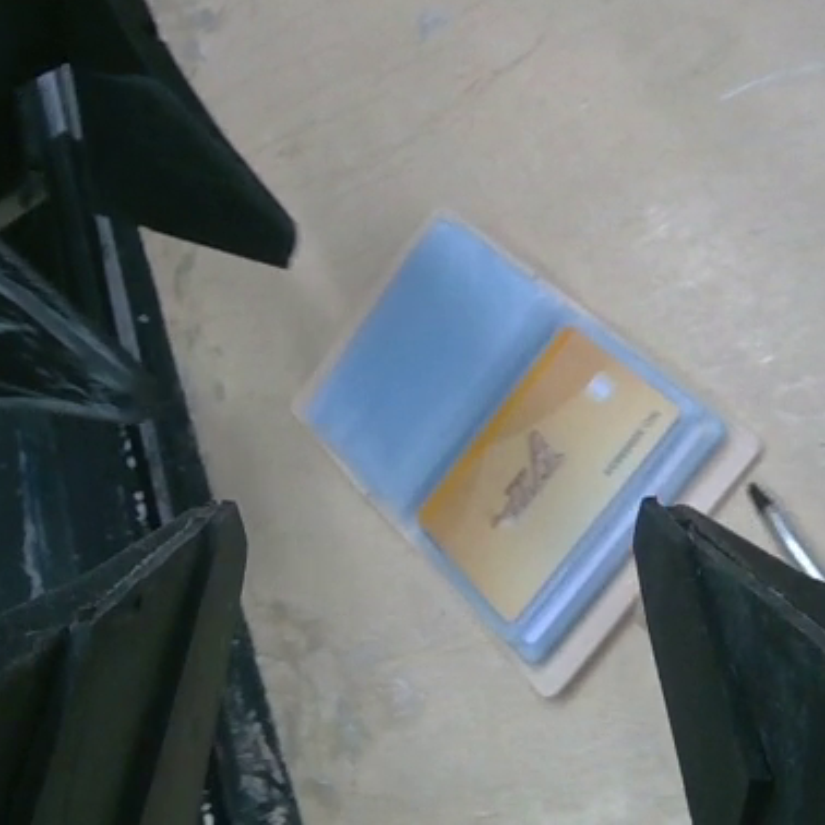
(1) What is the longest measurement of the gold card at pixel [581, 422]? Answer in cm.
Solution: About 8.6 centimeters
